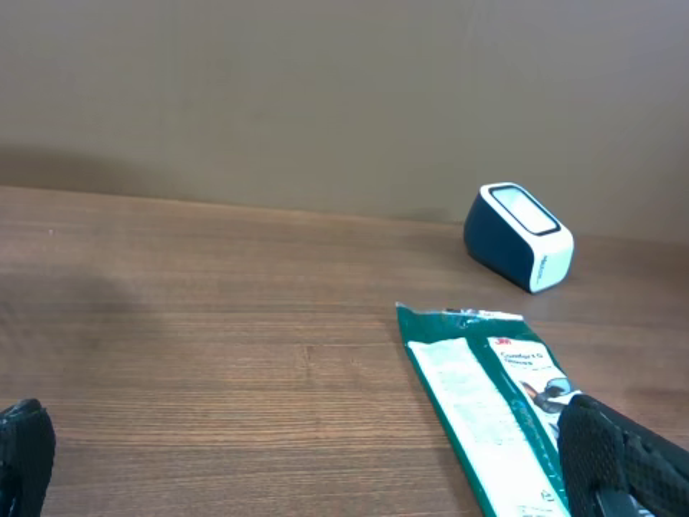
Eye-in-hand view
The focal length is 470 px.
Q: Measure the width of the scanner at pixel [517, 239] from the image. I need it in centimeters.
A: 13.5 cm
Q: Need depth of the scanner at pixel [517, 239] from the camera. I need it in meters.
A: 0.524 m
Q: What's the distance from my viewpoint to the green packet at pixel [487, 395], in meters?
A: 0.351 m
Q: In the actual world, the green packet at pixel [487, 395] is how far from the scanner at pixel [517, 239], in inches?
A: 9.3 in
